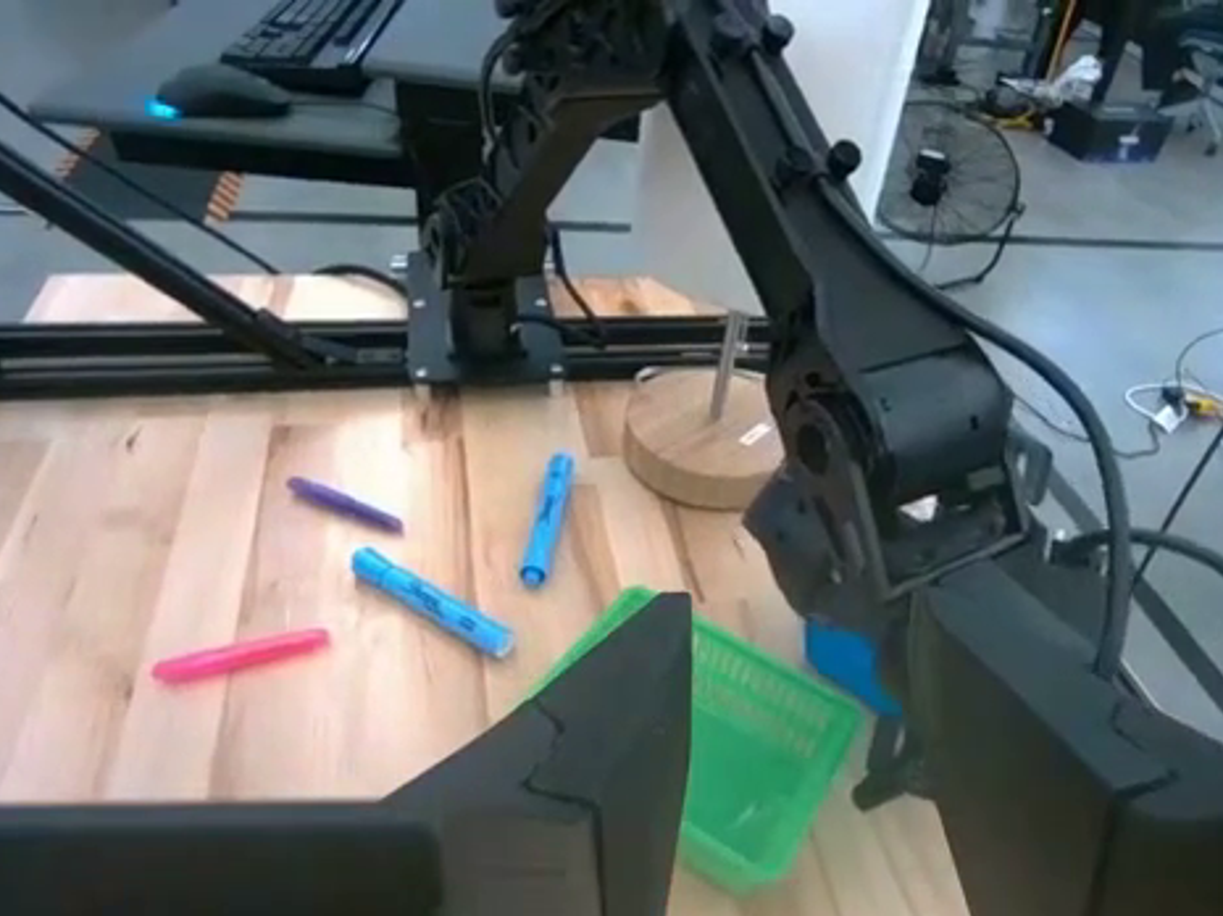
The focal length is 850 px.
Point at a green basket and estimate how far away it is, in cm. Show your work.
Position in the image: (777, 725)
Endpoints: (683, 859), (781, 663)
Apparent span = √((781 − 683)² + (859 − 663)²) = 219 px
Physical span ≈ 11.5 cm
Distance = focal length × physical span / apparent span = 850 × 11.5 / 219 = 44.6 cm
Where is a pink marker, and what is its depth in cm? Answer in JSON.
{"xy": [222, 659], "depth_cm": 47.6}
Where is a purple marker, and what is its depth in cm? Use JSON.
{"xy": [322, 496], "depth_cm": 58.4}
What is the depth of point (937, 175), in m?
2.704
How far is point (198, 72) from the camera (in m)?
0.889
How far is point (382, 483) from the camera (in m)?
0.610
